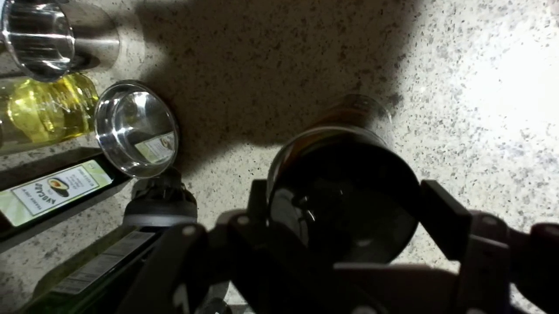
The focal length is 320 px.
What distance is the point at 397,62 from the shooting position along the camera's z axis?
345 mm

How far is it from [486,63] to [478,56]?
0.033 ft

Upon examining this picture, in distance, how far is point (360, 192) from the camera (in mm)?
152

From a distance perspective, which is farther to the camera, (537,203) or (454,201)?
(537,203)

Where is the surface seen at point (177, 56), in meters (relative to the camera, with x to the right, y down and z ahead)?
(-0.136, -0.131, 0.415)

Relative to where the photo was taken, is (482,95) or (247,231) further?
(482,95)

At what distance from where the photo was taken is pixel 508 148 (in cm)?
33.8

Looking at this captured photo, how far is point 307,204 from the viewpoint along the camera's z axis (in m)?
0.153

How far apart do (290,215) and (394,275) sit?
67mm

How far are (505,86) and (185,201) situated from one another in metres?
0.393

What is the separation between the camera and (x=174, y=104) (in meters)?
0.436

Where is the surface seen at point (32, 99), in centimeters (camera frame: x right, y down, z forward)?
(-29.5, -6.9, 37.9)

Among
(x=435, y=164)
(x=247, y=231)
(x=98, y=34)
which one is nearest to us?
(x=247, y=231)

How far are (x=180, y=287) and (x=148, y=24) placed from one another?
413mm

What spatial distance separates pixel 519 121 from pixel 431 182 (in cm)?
25.0

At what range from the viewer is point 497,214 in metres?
0.360

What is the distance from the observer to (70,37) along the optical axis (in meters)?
0.366

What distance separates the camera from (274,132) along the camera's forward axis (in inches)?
16.03

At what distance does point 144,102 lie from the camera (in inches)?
17.27

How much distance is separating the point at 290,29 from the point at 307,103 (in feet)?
0.284

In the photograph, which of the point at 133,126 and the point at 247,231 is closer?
the point at 247,231

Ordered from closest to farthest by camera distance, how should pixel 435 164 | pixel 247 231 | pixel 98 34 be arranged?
pixel 247 231 → pixel 435 164 → pixel 98 34

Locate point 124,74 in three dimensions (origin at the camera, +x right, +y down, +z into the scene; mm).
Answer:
(-219, -116, 445)
